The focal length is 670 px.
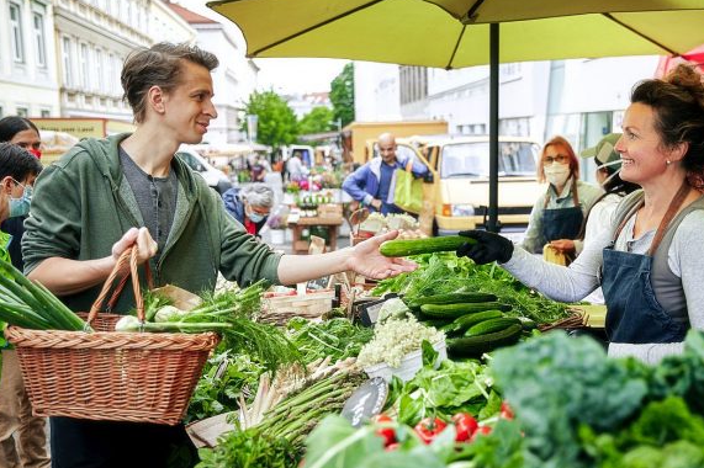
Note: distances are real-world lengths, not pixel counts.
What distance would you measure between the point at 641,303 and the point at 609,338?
17.9 inches

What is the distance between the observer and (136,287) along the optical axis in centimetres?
210

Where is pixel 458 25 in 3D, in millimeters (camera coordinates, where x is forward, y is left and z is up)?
(5252, -844, 1661)

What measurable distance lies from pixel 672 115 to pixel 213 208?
2073 millimetres

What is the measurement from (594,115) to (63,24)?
26735mm

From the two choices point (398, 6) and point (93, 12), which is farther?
point (93, 12)

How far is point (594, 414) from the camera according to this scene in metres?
1.14

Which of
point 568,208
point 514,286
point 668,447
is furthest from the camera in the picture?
point 568,208

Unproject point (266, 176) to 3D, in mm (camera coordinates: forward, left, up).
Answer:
(39048, 4938, 3343)

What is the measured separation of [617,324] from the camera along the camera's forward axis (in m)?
2.87

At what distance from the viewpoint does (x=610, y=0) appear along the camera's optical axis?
11.5ft

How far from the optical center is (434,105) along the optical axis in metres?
41.3

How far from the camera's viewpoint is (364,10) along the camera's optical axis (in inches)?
187

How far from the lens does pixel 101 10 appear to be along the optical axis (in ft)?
127

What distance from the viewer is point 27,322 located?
7.40 feet

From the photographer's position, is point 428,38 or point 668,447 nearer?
point 668,447

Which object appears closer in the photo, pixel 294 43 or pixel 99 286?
pixel 99 286

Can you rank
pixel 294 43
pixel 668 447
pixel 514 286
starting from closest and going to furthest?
pixel 668 447
pixel 514 286
pixel 294 43

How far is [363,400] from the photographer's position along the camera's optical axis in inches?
93.7

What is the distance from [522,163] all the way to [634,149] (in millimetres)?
8890

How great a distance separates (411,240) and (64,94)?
33.2 meters

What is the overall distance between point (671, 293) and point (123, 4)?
4764 centimetres

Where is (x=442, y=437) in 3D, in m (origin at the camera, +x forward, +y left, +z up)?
(1.49, -0.20, -0.46)
